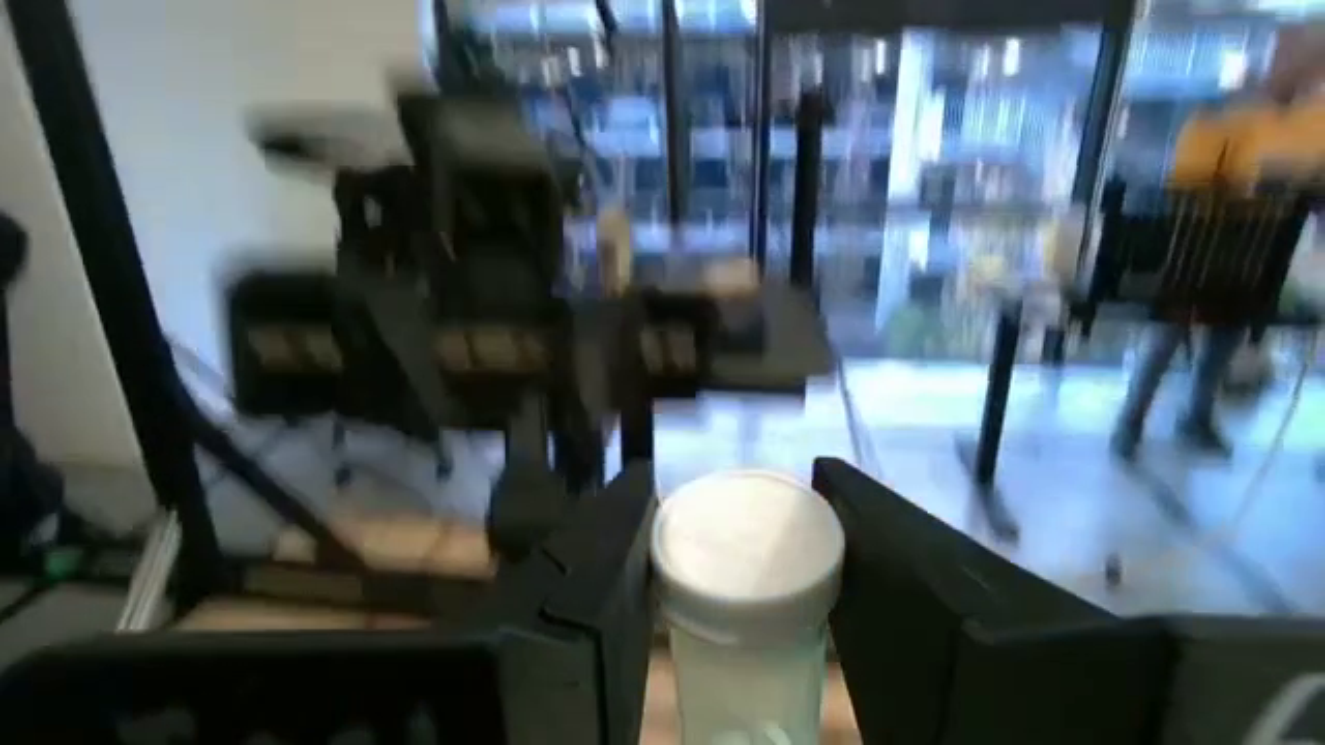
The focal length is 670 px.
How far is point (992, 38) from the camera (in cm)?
314.8
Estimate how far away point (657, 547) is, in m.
0.089
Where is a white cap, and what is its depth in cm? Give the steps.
Location: (748, 549)
Edge pixels: (748, 470), (748, 642)
Span in the image = 642 - 470 = 172 px
Physical span ≈ 2.5 cm
Depth = focal length × physical span / span in the image = 670 × 2.5 / 172 = 9.7 cm
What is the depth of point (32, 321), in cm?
247.9
